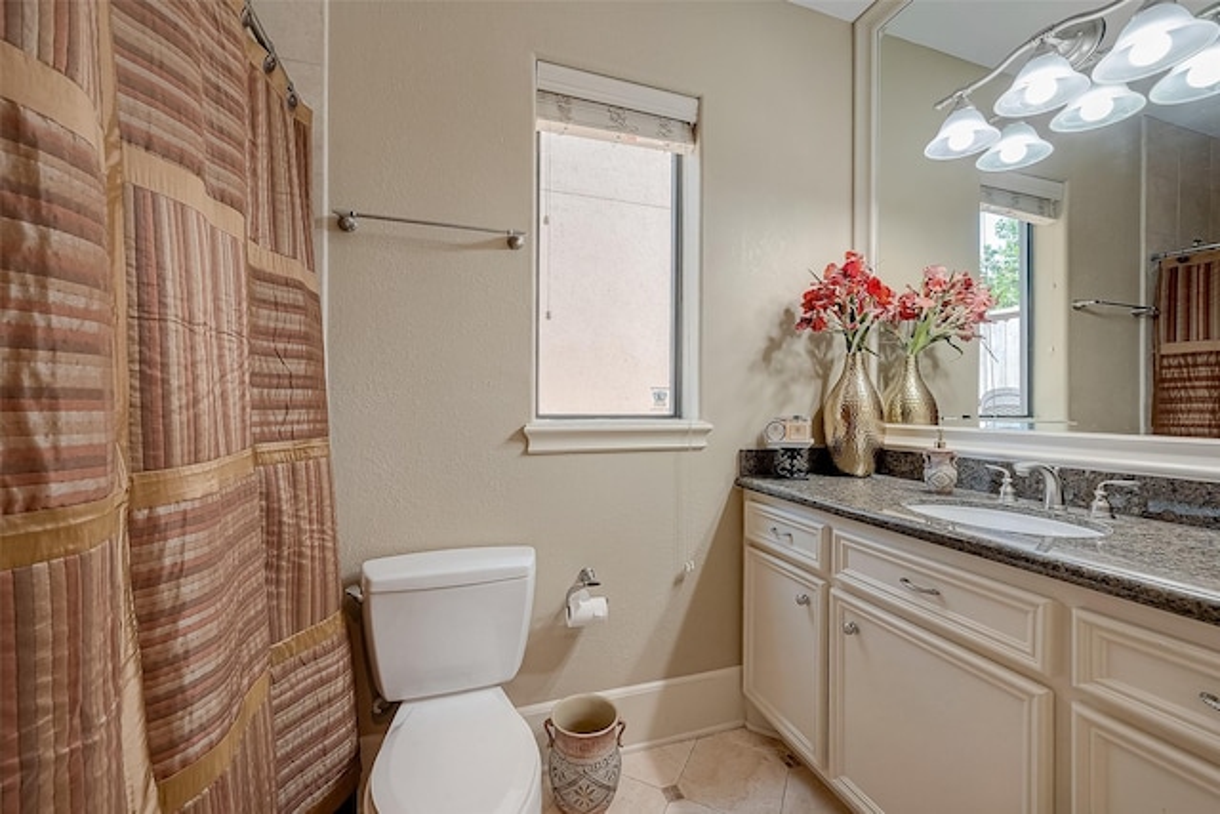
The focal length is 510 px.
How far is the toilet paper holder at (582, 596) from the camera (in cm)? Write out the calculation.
Opposite edges: (586, 567), (586, 625)
True span ≈ 17.9 cm
Span in pixels = 625 - 567 = 58 px
Depth = focal length · true span / span in pixels = 510 · 17.9 / 58 = 157.4 cm
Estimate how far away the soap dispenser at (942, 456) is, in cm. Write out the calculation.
Opposite edges: (940, 427), (940, 494)
True span ≈ 20.3 cm
Span in pixels = 494 - 427 = 67 px
Depth = focal length · true span / span in pixels = 510 · 20.3 / 67 = 154.5 cm
